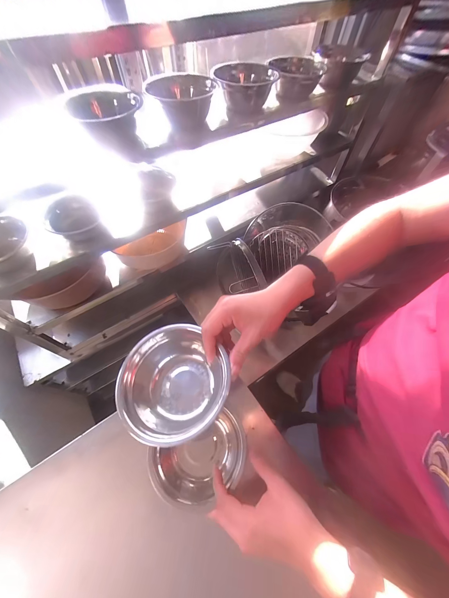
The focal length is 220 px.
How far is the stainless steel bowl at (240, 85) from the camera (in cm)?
52.3
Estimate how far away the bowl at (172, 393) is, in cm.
32.0
